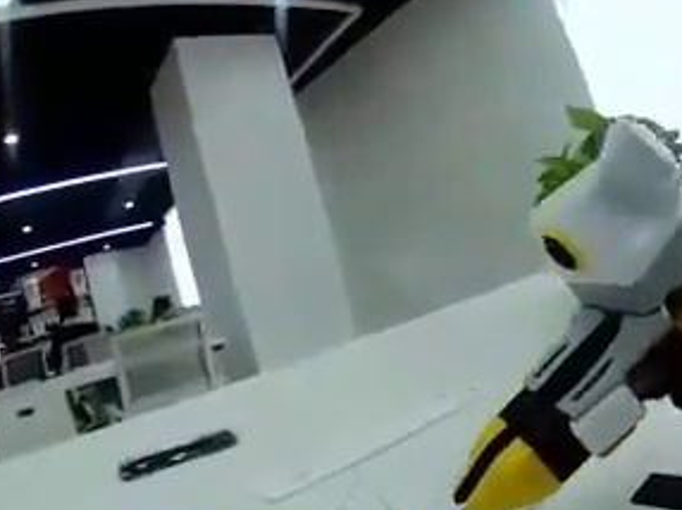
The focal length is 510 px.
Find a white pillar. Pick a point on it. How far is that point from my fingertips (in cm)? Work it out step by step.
Where the fingertips would meet: at (288, 496), depth ≈ 12.4 cm
White pillar: at (222, 103), depth ≈ 279.3 cm
Ahead = object depth - fingertip depth = 279.3 - 12.4 = 266.9 cm
Right of the fingertips ≈ -44.1 cm
Down from the fingertips ≈ -122.2 cm
Total distance = √(ahead² + right² + down²) = √(266.9² + (-44.1)² + (-122.2)²) = 296.8 cm
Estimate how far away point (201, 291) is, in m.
3.150
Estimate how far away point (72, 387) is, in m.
2.146
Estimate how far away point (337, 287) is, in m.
3.005
